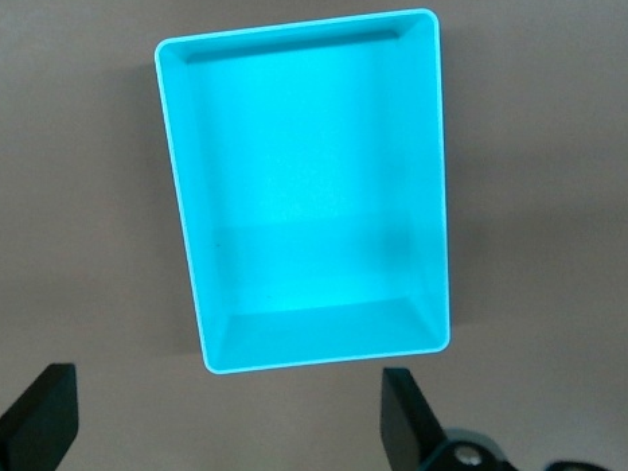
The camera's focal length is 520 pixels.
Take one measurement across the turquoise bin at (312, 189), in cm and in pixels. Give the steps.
Physical size ≈ 31.7 cm
Edges: (295, 23), (329, 361)
Apparent size = √((329 − 295)² + (361 − 23)²) = 340 px
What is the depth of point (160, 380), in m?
0.62
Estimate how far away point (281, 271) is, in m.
0.58
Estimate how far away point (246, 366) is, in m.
0.50
